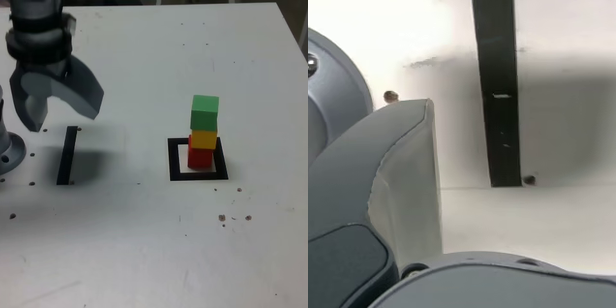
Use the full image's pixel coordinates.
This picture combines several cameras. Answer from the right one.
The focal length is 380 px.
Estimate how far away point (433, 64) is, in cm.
20.5
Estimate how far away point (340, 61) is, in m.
0.202
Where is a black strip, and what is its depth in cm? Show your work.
Position in the image: (495, 60)
Opposite edges: (478, 61), (516, 59)
Span in the image = sqrt((516 - 478)**2 + (61 - 59)**2) = 38 px
Real span ~ 2.0 cm
Depth = focal length * real span / span in the image = 380 * 2.0 / 38 = 20.0 cm
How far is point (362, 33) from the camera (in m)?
0.200
